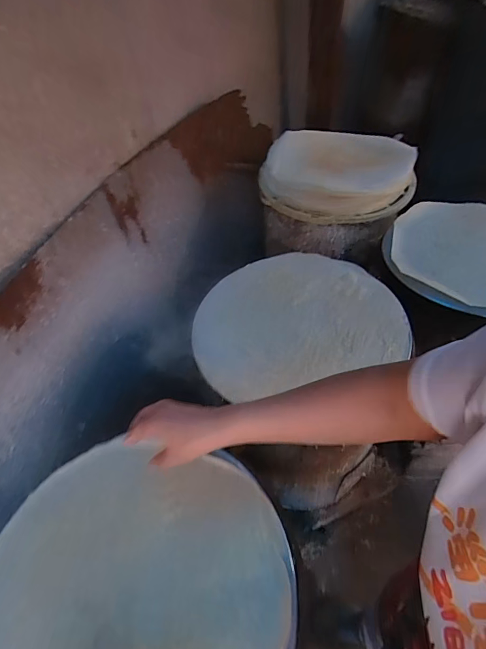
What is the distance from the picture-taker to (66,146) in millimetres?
759

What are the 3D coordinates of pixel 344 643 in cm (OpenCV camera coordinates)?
(27.8, 87.0, 103.3)

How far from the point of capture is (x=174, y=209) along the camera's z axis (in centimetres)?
103.9

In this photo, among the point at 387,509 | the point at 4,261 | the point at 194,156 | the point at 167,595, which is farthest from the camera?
the point at 387,509

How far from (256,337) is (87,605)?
41.7 cm

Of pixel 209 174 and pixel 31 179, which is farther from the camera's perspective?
pixel 209 174

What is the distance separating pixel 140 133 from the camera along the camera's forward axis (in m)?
0.914

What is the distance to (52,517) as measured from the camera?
0.473 metres

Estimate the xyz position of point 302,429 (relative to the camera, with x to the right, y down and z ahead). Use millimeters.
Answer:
(66, 116, 419)

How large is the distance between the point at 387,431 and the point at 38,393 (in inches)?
24.16

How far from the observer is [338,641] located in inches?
40.73

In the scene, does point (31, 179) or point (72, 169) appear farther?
point (72, 169)

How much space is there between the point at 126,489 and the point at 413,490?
3.609ft

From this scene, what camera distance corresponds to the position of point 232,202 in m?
1.176

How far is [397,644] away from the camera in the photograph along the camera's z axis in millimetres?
502

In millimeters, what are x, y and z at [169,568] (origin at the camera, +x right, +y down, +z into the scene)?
(-85, 282, 438)

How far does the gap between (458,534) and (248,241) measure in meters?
1.041

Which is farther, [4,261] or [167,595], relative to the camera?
[4,261]

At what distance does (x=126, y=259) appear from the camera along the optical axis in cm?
93.3

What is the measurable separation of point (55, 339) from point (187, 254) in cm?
48.8

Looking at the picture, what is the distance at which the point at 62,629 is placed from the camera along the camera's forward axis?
0.406 m

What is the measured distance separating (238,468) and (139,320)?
554mm

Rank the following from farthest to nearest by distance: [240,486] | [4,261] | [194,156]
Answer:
[194,156]
[4,261]
[240,486]
